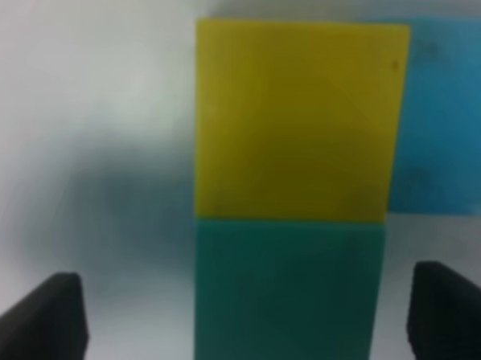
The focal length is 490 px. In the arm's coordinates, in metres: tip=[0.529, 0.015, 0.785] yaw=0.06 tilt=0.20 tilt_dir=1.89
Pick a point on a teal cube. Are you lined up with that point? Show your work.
Teal cube: at (288, 292)
Going straight down, the gripper lands at: (235, 289)
Offset right in the picture ≈ 0.012 m
Offset up in the picture ≈ 0.003 m
Picture right, in the arm's axes = (cos(yaw), sin(yaw)) = (cos(0.06), sin(0.06)) = (0.998, 0.060)
Picture up, in the arm's axes = (-sin(yaw), cos(yaw)) = (-0.060, 0.998)
Move = offset right × picture right + offset up × picture up = 0.012 × (0.998, 0.060) + 0.003 × (-0.060, 0.998) = (0.012, 0.004) m
Target = tip + move = (0.529, 0.015) + (0.012, 0.004) = (0.541, 0.019) m
Distance to move = √(0.012² + 0.004²) = 0.013 m
Lined up (within 0.02 m)? 0.013 < 0.02, so yes
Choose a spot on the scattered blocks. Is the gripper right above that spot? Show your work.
Scattered blocks: at (292, 190)
Going straight down, the gripper lands at: (235, 289)
Offset right in the picture ≈ 0.012 m
Offset up in the picture ≈ 0.027 m
Picture right, in the arm's axes = (cos(yaw), sin(yaw)) = (cos(0.06), sin(0.06)) = (0.998, 0.060)
Picture up, in the arm's axes = (-sin(yaw), cos(yaw)) = (-0.060, 0.998)
Move = offset right × picture right + offset up × picture up = 0.012 × (0.998, 0.060) + 0.027 × (-0.060, 0.998) = (0.010, 0.028) m
Target = tip + move = (0.529, 0.015) + (0.010, 0.028) = (0.539, 0.043) m
Distance to move = √(0.010² + 0.028²) = 0.030 m
Lined up (within 0.02 m)? 0.030 ≥ 0.02, so no
